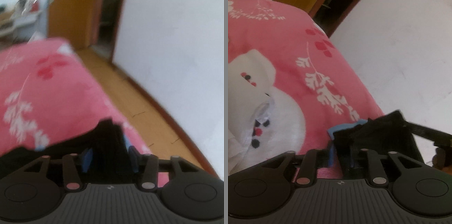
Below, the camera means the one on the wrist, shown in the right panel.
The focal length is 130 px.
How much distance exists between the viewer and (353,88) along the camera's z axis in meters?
0.317

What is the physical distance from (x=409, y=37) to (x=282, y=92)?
1.074 meters

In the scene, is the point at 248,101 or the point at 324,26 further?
the point at 324,26

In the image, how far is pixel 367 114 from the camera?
292 millimetres

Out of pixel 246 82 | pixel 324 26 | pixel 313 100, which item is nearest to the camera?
pixel 246 82

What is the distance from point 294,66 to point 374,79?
0.998 m

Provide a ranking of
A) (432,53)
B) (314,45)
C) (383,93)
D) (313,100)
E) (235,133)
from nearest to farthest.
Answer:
(235,133) → (313,100) → (314,45) → (432,53) → (383,93)

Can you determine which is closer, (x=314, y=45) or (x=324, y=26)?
(x=314, y=45)

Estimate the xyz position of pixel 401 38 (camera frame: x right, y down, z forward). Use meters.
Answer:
(0.518, -0.619, 0.849)

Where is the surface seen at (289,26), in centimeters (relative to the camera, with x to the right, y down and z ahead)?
(-16.1, -26.7, 31.0)

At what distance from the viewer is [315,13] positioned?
1.843 meters

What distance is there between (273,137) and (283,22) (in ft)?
1.240

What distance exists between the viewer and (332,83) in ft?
0.897

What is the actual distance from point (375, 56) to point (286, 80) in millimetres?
1062

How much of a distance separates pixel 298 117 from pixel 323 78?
12.3cm

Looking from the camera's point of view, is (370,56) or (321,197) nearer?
(321,197)

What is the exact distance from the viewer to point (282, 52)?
22.9 centimetres

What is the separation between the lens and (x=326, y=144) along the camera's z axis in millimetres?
181

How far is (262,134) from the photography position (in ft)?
0.425

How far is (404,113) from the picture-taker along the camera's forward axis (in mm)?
967

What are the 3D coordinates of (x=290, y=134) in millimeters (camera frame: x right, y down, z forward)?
(-65, 29, 154)

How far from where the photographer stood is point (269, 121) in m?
0.144

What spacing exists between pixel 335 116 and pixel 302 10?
66.7 cm
